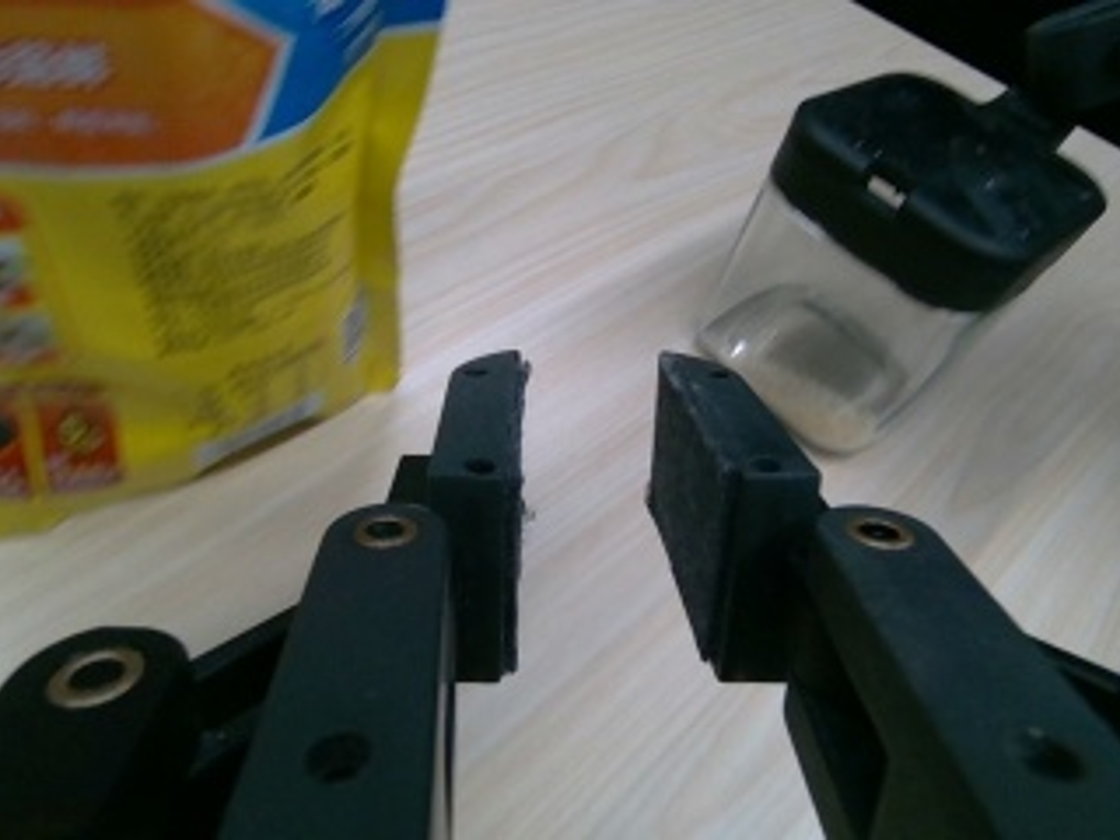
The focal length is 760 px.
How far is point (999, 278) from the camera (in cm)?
18.4
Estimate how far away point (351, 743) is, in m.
0.05
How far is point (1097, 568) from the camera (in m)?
0.24
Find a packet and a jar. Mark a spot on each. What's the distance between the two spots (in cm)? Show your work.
Packet: at (99, 169), depth ≈ 12.0 cm
Jar: at (922, 201), depth ≈ 18.6 cm
Difference in the image plane ≈ 16.5 cm
Depth difference = 18.6 − 12.0 = 6.6 cm
Straight-line distance = √(difference in the image plane² + depth difference²) = √(16.5² + 6.6²) = 17.8 cm
